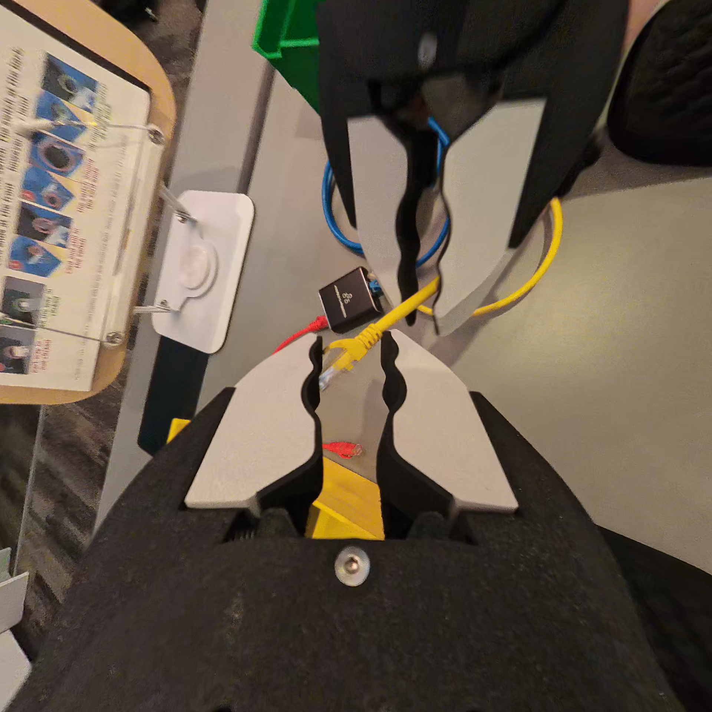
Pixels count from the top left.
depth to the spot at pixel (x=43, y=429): 218.5 cm
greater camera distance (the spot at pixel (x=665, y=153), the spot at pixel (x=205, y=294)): the spot at pixel (x=205, y=294)
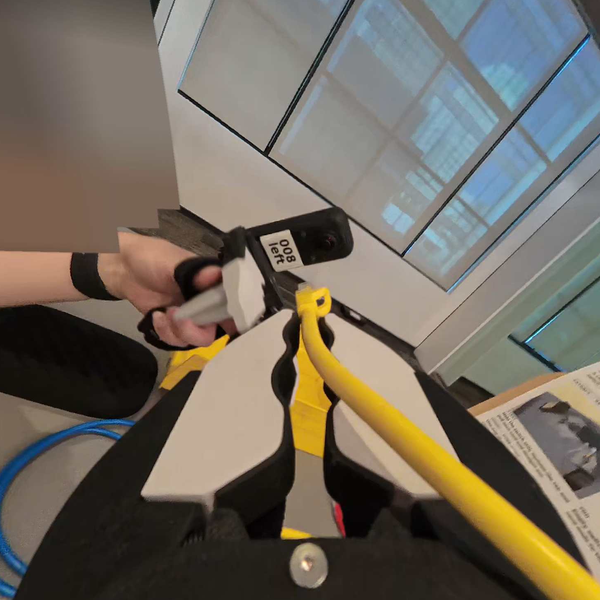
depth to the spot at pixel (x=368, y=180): 296.6 cm
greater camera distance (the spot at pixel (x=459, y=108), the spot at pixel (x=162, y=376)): the spot at pixel (x=459, y=108)
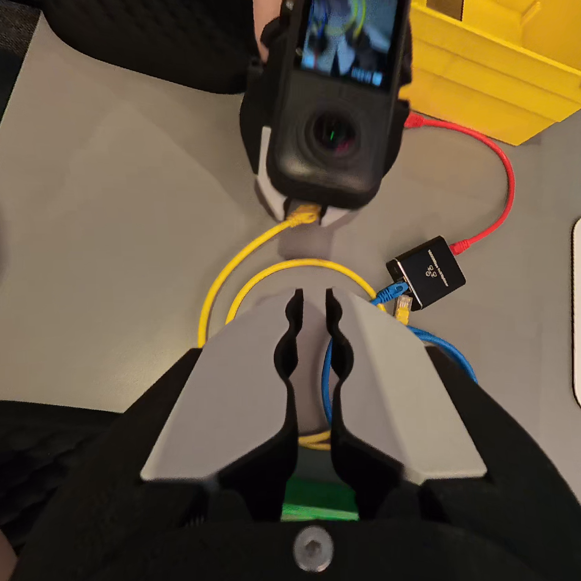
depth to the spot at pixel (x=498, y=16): 41.4 cm
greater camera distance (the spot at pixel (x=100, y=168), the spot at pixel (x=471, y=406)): the spot at pixel (x=100, y=168)
